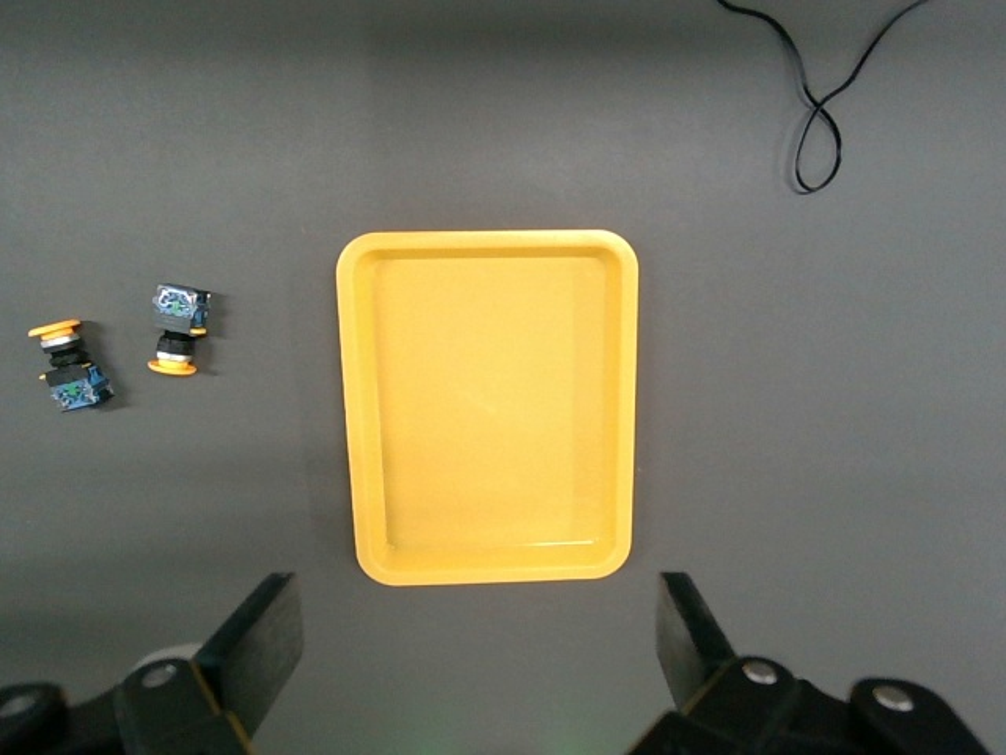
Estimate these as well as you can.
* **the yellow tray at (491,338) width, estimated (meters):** 0.26
